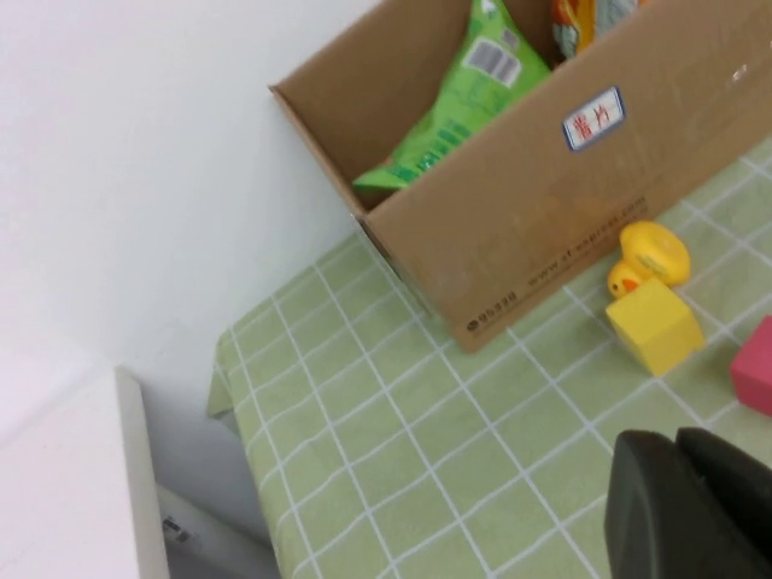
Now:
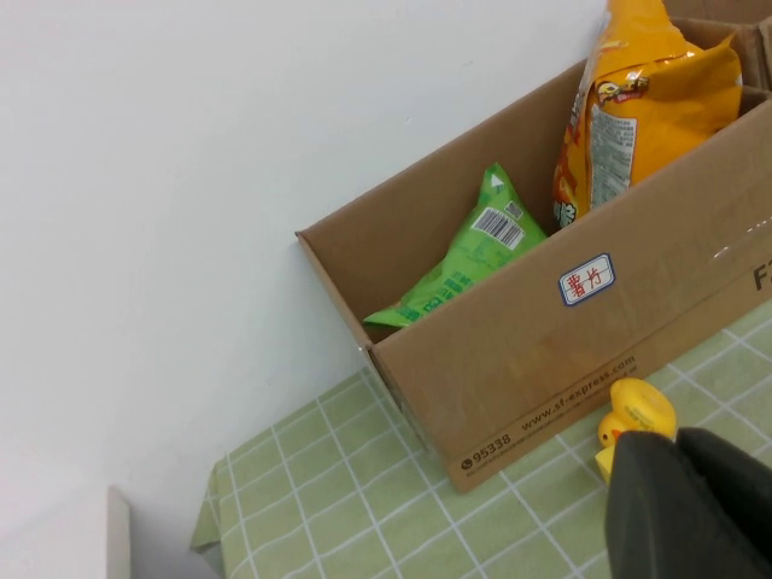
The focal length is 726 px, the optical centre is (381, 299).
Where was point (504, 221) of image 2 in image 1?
[499, 53]
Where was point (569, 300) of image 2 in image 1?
[575, 145]
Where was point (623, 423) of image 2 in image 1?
[634, 273]
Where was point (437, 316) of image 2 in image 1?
[432, 178]
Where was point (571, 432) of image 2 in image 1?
[579, 282]
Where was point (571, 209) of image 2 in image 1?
[573, 32]
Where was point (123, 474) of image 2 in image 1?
[128, 354]
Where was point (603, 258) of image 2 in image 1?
[611, 92]
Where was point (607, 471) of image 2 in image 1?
[618, 325]
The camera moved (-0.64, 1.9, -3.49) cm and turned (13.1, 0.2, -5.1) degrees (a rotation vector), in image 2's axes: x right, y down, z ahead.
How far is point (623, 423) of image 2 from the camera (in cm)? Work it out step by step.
Match in image 1: (634, 273)
Lens distortion: small
With the camera's turn undone = (634, 273) rotated by (-13.1, -0.2, 5.1) degrees = (630, 464)
Disparity in y = 464 - 423 = 41 px
Pixels from centre = 464 - 299 = 165 px
Depth = (focal length × move down - pixels from centre × move ahead) / disparity = (726 × 1.9 - 165 × (-3.49)) / 41 = (1379.4 - (-575.85)) / 41 = 1955.25 / 41 = 47.7 cm
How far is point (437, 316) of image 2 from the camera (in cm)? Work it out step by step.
Match in image 1: (432, 178)
Lens distortion: small
With the camera's turn undone = (432, 178) rotated by (-13.1, -0.2, 5.1) degrees = (432, 350)
Disparity in y = 350 - 316 = 34 px
Pixels from centre = 350 - 299 = 51 px
Depth = (focal length × move down - pixels from centre × move ahead) / disparity = (726 × 1.9 - 51 × (-3.49)) / 34 = (1379.4 - (-177.99)) / 34 = 1557.39 / 34 = 45.8 cm
